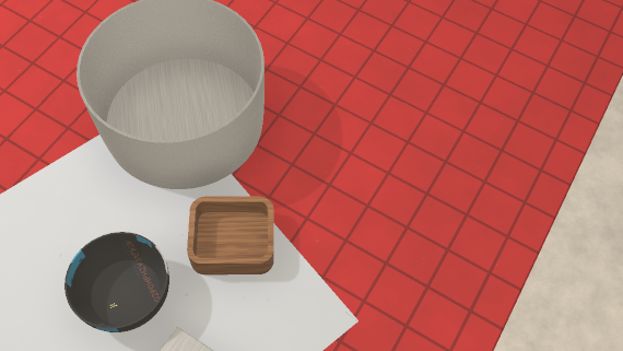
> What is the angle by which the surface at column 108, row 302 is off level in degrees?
0
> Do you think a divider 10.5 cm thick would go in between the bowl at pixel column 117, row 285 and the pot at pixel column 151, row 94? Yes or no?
no
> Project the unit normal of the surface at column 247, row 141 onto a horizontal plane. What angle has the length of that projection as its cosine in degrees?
3
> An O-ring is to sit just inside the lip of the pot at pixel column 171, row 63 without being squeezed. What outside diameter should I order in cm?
16.3
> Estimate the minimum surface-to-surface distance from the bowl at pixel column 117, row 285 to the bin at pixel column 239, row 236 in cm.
2.0
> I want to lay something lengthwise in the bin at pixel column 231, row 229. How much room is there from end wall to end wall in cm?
6.6
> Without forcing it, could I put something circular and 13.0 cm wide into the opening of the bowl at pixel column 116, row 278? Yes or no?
no
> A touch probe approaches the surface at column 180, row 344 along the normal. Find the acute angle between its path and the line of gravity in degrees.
0
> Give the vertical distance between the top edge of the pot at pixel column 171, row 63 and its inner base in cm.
8.8
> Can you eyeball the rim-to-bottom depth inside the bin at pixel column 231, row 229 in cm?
2.3
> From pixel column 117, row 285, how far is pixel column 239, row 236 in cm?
11.7
